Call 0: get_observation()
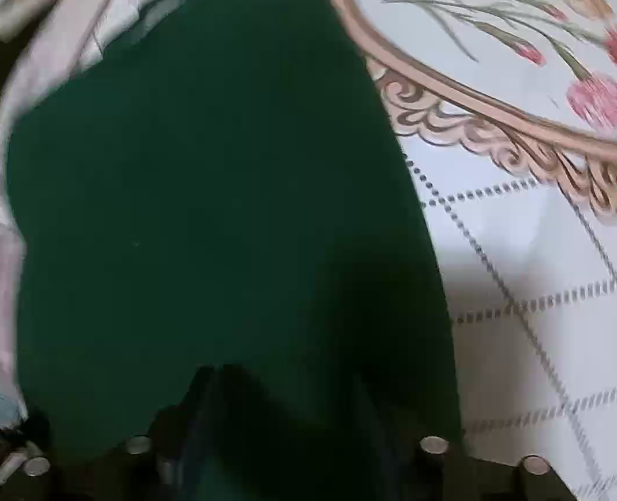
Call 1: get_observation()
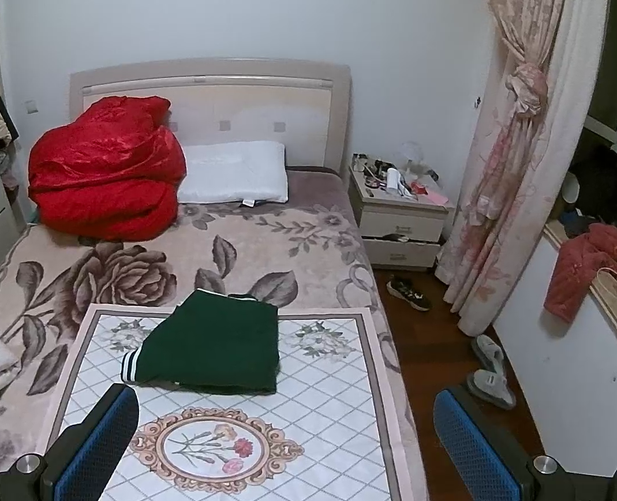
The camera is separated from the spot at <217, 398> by 33 in.
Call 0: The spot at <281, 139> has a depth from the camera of 5 in.
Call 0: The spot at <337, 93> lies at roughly 5 in from the camera.
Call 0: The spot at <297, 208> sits 5 in from the camera.
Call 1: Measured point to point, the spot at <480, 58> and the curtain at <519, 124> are 27 in apart.
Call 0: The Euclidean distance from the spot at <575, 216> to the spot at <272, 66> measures 5 in.
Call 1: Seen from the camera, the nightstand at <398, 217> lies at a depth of 77 in.
